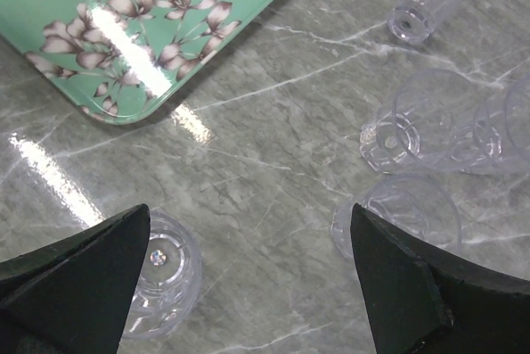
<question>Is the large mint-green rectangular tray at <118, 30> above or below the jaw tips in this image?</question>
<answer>above</answer>
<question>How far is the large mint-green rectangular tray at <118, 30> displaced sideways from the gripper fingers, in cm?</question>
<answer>left by 13.6</answer>
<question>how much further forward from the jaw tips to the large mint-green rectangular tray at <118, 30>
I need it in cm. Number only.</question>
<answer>23.9</answer>
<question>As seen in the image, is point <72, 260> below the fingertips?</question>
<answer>yes</answer>
